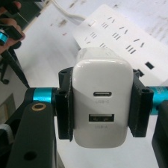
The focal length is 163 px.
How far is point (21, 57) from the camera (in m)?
0.48
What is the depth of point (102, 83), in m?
0.09
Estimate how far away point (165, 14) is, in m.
0.25
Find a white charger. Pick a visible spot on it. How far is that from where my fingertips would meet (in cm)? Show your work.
Where the fingertips would meet: at (97, 99), depth ≈ 11.2 cm
White charger: at (102, 101), depth ≈ 9.2 cm
Forward = object depth - fingertip depth = 9.2 - 11.2 = -2.0 cm
Right of the fingertips ≈ 0.1 cm
Down from the fingertips ≈ 0.0 cm
Distance = √(forward² + right² + down²) = √((-2.0)² + 0.1² + 0.0²) = 2.0 cm
